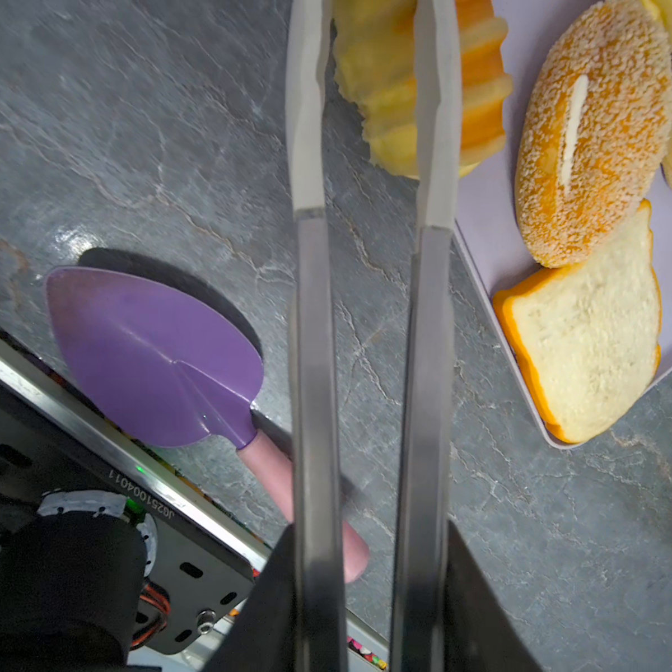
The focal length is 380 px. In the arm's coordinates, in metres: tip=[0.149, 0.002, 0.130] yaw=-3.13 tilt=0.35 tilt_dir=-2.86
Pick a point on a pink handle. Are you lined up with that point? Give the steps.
Pink handle: pixel (263, 458)
Spot straight below the gripper: (280, 347)
Offset right in the image ≈ -0.016 m
Offset up in the image ≈ -0.052 m
Image right, in the arm's axes = (cos(yaw), sin(yaw)) = (cos(-3.13), sin(-3.13)) = (-1.000, -0.012)
Image up, in the arm's axes = (-sin(yaw), cos(yaw)) = (0.012, -1.000)
Move = offset right × image right + offset up × image up = -0.016 × (-1.000, -0.012) + (-0.052) × (0.012, -1.000) = (0.015, 0.052) m
Goal = tip + move = (0.149, 0.002) + (0.015, 0.052) = (0.164, 0.054) m
Length of the move = √(0.015² + 0.052²) = 0.054 m
Lined up (within 0.02 m)? 0.054 ≥ 0.02, so no
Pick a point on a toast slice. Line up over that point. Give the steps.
Toast slice: pixel (581, 316)
Spot straight below the gripper: (280, 347)
Offset right in the image ≈ 0.178 m
Offset up in the image ≈ 0.006 m
Image right, in the arm's axes = (cos(yaw), sin(yaw)) = (cos(-3.13), sin(-3.13)) = (-1.000, -0.012)
Image up, in the arm's axes = (-sin(yaw), cos(yaw)) = (0.012, -1.000)
Move = offset right × image right + offset up × image up = 0.178 × (-1.000, -0.012) + 0.006 × (0.012, -1.000) = (-0.178, -0.008) m
Goal = tip + move = (0.149, 0.002) + (-0.178, -0.008) = (-0.029, -0.006) m
Length of the move = √((-0.178)² + (-0.008)²) = 0.178 m
Lined up to begin with (within 0.02 m)? 0.178 ≥ 0.02, so no
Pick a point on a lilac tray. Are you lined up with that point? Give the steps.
Lilac tray: pixel (498, 262)
Spot straight below the gripper: (280, 347)
Offset right in the image ≈ 0.128 m
Offset up in the image ≈ 0.036 m
Image right, in the arm's axes = (cos(yaw), sin(yaw)) = (cos(-3.13), sin(-3.13)) = (-1.000, -0.012)
Image up, in the arm's axes = (-sin(yaw), cos(yaw)) = (0.012, -1.000)
Move = offset right × image right + offset up × image up = 0.128 × (-1.000, -0.012) + 0.036 × (0.012, -1.000) = (-0.128, -0.038) m
Goal = tip + move = (0.149, 0.002) + (-0.128, -0.038) = (0.021, -0.036) m
Length of the move = √((-0.128)² + (-0.038)²) = 0.134 m
Lined up (within 0.02 m)? 0.134 ≥ 0.02, so no
